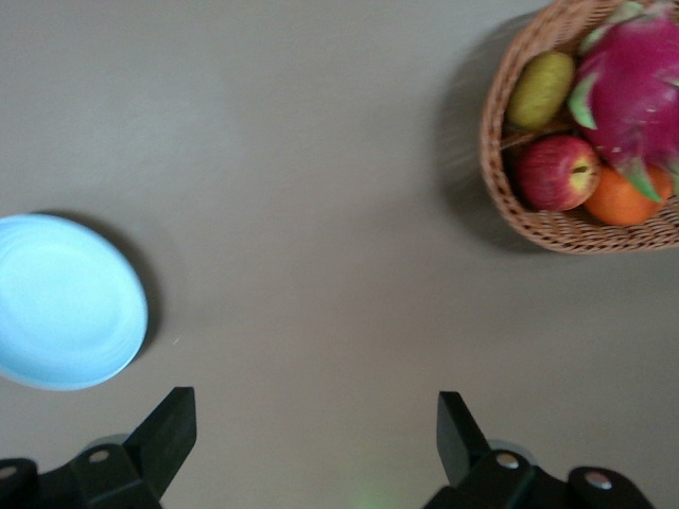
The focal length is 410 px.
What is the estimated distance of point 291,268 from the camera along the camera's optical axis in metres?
0.458

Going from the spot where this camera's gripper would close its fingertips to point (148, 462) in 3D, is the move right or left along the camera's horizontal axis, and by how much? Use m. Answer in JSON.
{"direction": "left", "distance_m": 0.044}

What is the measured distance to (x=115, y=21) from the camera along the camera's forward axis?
1.226 feet

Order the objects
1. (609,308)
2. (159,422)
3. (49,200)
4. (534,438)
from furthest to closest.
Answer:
1. (534,438)
2. (609,308)
3. (49,200)
4. (159,422)

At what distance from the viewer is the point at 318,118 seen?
41.1 cm

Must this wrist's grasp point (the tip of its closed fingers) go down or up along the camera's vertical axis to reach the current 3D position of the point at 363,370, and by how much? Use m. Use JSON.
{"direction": "down", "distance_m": 0.075}

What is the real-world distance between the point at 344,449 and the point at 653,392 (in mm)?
417

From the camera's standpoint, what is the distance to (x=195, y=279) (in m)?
0.455

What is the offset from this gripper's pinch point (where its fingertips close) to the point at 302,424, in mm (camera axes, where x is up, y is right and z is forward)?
(-149, -41, 360)

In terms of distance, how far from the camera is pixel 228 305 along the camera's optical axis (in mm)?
468

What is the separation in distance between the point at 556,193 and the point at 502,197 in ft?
0.150

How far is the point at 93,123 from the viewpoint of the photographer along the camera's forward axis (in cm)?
39.9

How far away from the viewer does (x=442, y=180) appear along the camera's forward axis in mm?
438

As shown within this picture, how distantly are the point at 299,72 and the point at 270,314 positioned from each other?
260 mm

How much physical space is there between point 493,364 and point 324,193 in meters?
0.300

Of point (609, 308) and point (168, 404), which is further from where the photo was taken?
point (609, 308)

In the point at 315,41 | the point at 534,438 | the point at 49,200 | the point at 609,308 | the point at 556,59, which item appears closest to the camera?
the point at 556,59

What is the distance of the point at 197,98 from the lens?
398mm

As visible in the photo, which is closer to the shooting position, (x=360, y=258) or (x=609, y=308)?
(x=360, y=258)

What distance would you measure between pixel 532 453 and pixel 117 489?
60.4 centimetres

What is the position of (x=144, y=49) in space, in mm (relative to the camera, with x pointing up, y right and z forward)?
(197, -186, 382)

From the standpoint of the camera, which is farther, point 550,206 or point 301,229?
point 301,229

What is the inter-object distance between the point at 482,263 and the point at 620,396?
0.282 metres

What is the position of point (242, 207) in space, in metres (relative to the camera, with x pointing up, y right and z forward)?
(0.055, -0.106, 0.434)

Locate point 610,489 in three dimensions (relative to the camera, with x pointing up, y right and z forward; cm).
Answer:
(-5.2, 6.1, 9.3)

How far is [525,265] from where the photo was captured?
1.557ft

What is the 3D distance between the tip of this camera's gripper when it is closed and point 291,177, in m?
0.304
